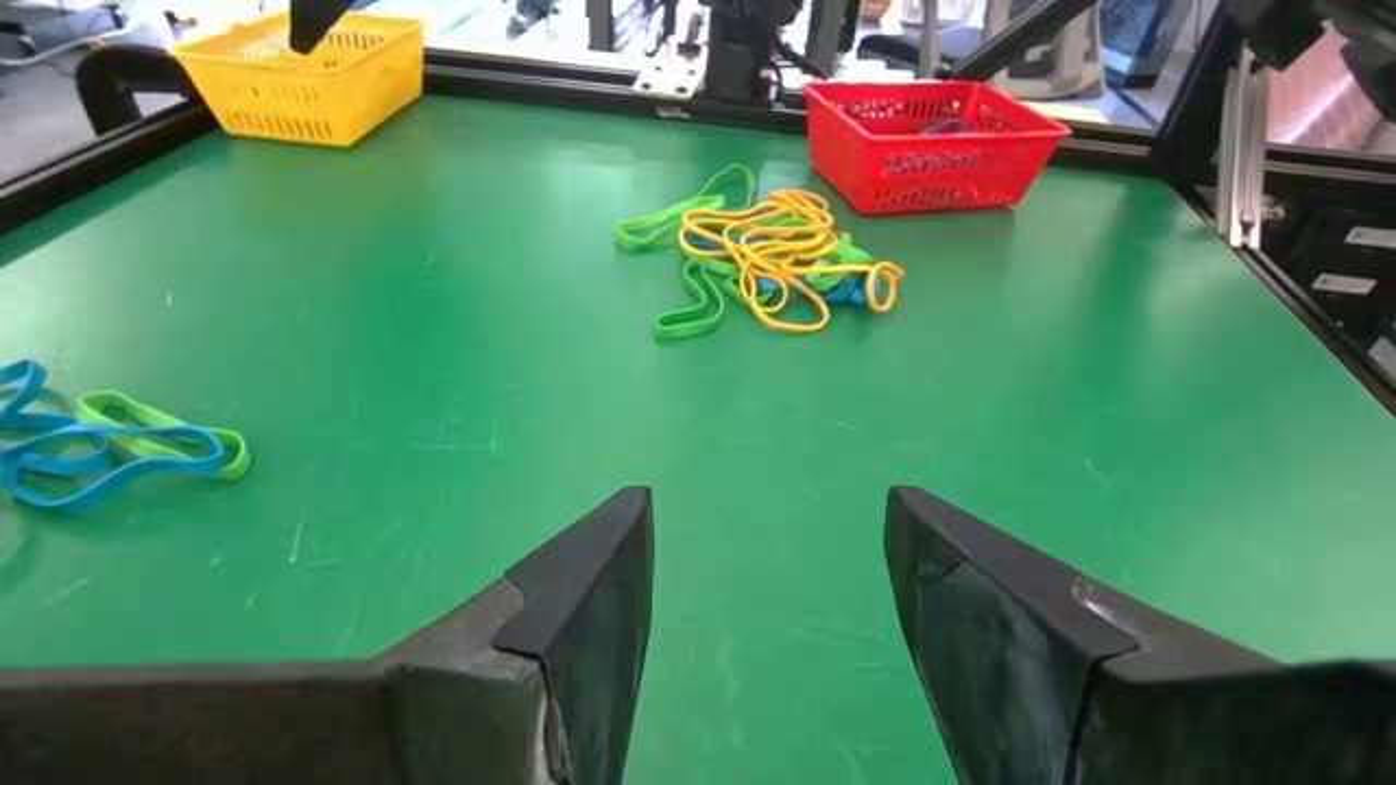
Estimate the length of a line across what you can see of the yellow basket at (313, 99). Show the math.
Physical span ≈ 15.5 cm
Edges: (193, 79), (422, 79)
Span in pixels = 422 - 193 = 229 px
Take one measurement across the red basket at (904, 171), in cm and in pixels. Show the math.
Physical span ≈ 16.3 cm
Edges: (809, 149), (1057, 144)
Span in pixels = √((1057 - 809)² + (149 - 144)²) = 248 px
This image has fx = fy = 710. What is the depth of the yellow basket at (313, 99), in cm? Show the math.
Depth = focal length · physical span / span in pixels = 710 · 15.5 / 229 = 48.1 cm
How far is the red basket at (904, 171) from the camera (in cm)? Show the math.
Depth = focal length · physical span / span in pixels = 710 · 16.3 / 248 = 46.7 cm
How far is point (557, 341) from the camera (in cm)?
33.3
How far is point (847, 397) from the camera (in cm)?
31.7
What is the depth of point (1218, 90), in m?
0.52
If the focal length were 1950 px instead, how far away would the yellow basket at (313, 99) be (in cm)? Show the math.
Depth = focal length · physical span / span in pixels = 1950 · 15.5 / 229 = 132.0 cm
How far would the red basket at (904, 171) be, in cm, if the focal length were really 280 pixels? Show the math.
Depth = focal length · physical span / span in pixels = 280 · 16.3 / 248 = 18.4 cm
